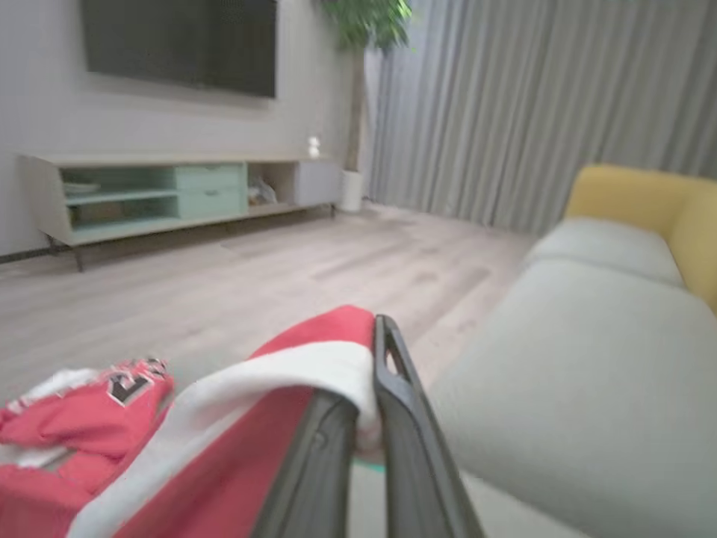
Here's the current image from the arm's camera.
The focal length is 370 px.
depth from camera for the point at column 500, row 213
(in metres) 3.542 m
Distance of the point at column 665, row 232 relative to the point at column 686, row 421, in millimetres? 2145 mm
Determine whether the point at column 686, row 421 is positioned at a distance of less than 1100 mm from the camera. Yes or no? yes
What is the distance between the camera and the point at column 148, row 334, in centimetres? 130.2 cm
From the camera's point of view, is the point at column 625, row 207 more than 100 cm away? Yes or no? yes
